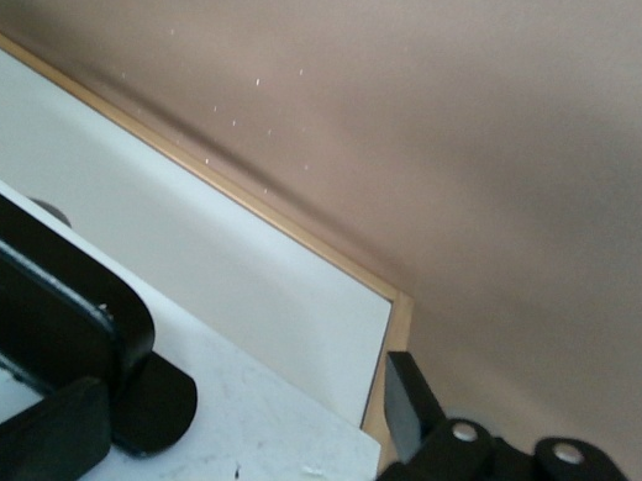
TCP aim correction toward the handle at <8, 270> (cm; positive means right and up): [-6.7, 3.9]
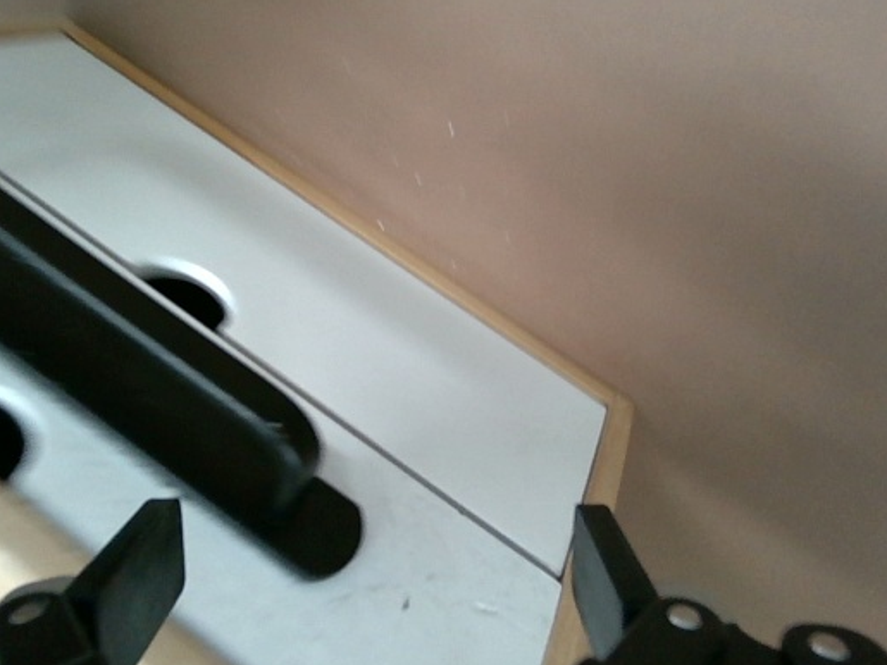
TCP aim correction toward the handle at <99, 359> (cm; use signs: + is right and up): [-9.3, 2.8]
